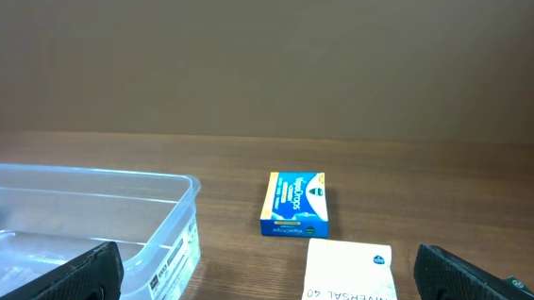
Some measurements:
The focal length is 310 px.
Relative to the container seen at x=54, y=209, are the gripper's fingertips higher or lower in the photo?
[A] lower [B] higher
A
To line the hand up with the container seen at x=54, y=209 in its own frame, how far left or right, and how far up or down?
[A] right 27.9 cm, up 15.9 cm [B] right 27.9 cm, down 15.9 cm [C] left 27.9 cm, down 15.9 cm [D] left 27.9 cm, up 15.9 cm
C
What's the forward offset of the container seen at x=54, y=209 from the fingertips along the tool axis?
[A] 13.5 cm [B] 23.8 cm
B
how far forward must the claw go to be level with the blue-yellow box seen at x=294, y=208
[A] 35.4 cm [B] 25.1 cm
B
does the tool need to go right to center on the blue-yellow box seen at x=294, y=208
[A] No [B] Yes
B
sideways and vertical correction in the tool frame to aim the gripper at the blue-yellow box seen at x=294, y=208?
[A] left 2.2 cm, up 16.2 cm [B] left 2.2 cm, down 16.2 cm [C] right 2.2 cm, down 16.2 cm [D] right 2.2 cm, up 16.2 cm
C
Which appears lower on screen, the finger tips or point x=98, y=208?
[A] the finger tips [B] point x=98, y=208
A
